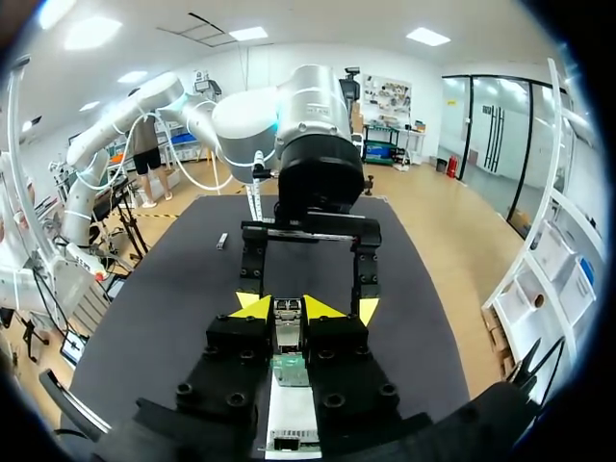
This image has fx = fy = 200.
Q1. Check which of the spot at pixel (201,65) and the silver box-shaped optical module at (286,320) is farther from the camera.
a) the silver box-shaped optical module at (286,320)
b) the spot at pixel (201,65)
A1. b)

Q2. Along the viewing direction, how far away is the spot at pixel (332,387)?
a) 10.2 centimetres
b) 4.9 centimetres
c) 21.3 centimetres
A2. b)

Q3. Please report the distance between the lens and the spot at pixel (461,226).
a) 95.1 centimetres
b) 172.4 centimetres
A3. b)

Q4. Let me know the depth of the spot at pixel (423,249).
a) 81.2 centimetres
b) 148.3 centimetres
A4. b)

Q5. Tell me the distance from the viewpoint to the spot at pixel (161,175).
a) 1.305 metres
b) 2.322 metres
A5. b)

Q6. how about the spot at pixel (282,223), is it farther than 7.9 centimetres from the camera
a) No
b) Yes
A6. b)

